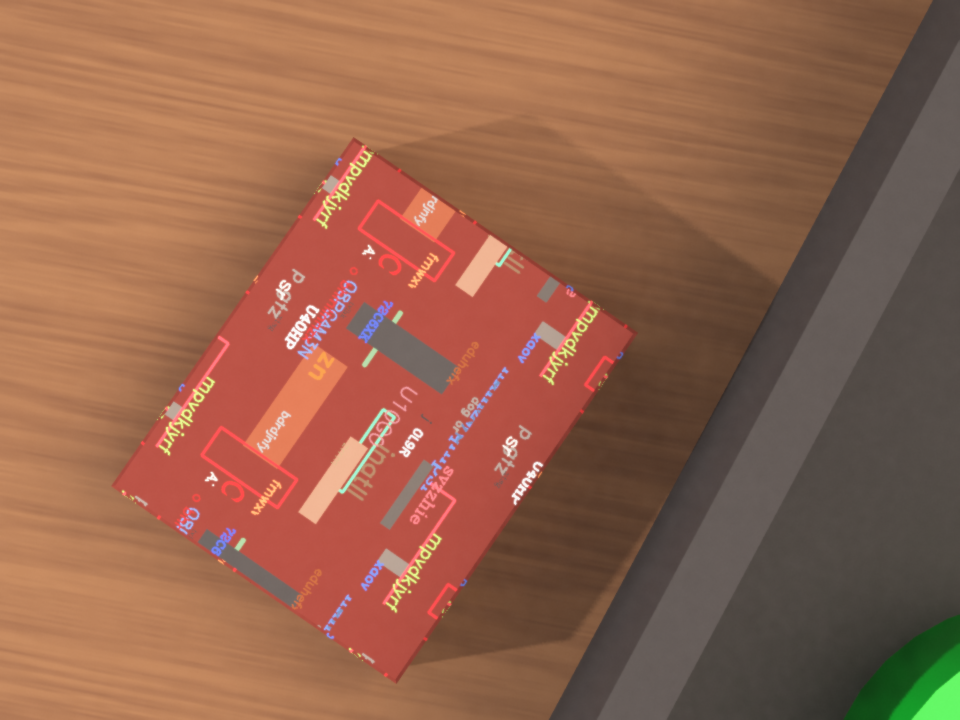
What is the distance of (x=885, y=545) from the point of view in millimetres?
436

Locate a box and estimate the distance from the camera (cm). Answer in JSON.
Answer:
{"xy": [374, 410], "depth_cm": 41.1}

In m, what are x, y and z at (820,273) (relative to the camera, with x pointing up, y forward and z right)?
(0.017, 0.385, 0.068)

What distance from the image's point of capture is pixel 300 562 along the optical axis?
1.344 ft

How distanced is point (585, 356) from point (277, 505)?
2.86 inches

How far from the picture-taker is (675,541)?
38.6 centimetres

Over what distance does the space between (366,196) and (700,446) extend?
9.2 centimetres

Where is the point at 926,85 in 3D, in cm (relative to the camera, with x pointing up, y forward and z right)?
(5.4, 37.8, 8.7)

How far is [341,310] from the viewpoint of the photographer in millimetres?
411

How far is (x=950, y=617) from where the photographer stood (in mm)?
435

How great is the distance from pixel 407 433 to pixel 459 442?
11 millimetres

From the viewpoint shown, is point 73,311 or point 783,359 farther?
point 73,311

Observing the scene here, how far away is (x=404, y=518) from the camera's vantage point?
0.410 metres

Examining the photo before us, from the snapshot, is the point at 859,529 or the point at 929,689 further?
the point at 859,529

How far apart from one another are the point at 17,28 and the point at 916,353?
0.218 m

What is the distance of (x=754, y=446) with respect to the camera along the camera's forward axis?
0.364 meters

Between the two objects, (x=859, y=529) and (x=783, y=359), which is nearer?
(x=783, y=359)

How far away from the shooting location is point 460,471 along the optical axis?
0.410 metres
